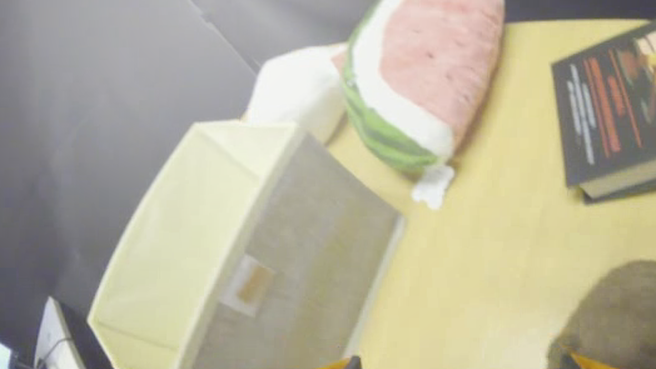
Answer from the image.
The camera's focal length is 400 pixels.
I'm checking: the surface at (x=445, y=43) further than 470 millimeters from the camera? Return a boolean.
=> false
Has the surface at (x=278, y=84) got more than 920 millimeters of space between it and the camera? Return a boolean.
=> false
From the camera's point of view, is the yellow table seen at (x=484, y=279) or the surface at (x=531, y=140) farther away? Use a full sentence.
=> Of the surface at (x=531, y=140) and the yellow table seen at (x=484, y=279), the one with the larger depth is the surface at (x=531, y=140).
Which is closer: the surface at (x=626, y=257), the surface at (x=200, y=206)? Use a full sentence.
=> Looking at the surface at (x=626, y=257) and the surface at (x=200, y=206), the camera sits closer to the surface at (x=626, y=257).
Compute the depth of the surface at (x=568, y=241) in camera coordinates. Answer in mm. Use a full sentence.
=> In camera coordinates, the surface at (x=568, y=241) has a depth of 282 millimeters.
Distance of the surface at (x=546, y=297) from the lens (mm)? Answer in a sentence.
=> The distance from the camera to the surface at (x=546, y=297) comes out to 264 millimeters.
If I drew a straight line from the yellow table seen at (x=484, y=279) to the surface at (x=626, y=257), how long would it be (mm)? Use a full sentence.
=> As the crow flies, the yellow table seen at (x=484, y=279) to the surface at (x=626, y=257) is 120 millimeters.
